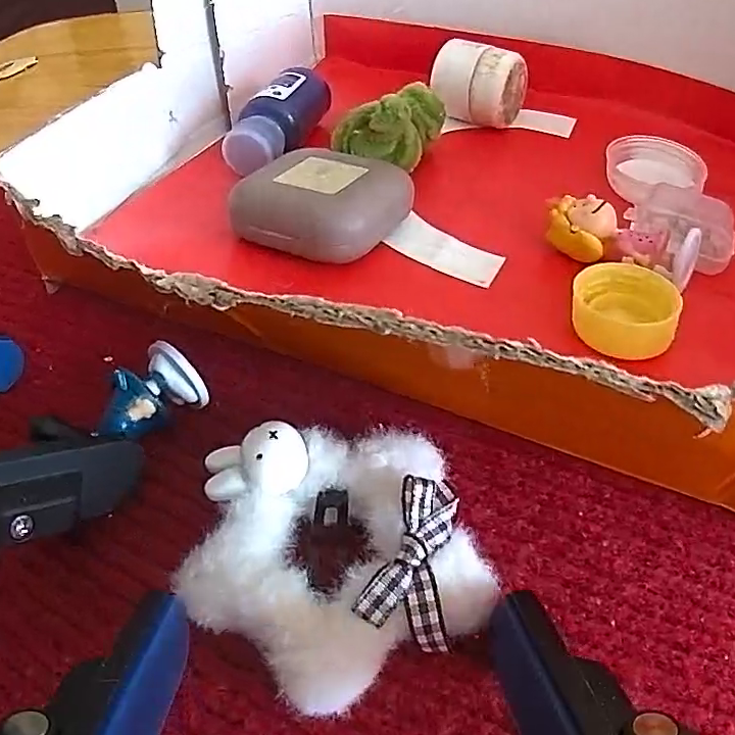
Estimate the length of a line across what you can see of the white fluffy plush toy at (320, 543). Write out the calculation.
Actual size ≈ 5.2 cm
Endpoints: (252, 430), (386, 654)
Apparent size = √((386 − 252)² + (654 − 430)²) = 261 px
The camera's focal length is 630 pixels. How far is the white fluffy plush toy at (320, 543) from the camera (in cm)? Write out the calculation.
Depth = focal length × actual size ÷ apparent size = 630 × 5.2 ÷ 261 = 12.6 cm
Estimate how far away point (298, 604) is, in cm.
11.6
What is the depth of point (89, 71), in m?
0.359
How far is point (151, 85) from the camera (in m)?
0.208
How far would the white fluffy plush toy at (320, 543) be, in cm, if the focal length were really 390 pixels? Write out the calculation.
Depth = focal length × actual size ÷ apparent size = 390 × 5.2 ÷ 261 = 7.8 cm
